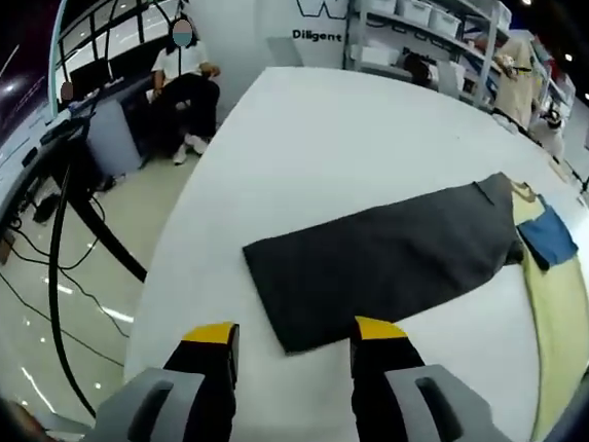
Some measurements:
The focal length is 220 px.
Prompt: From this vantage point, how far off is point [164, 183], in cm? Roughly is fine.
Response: 138 cm

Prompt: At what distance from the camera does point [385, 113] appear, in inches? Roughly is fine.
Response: 16 in

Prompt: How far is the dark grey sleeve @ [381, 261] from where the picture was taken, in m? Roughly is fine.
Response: 0.16 m

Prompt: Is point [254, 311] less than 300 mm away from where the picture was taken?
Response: Yes

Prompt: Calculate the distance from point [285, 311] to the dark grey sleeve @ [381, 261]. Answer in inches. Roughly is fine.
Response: 3 in

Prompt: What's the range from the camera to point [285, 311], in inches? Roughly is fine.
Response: 5 in

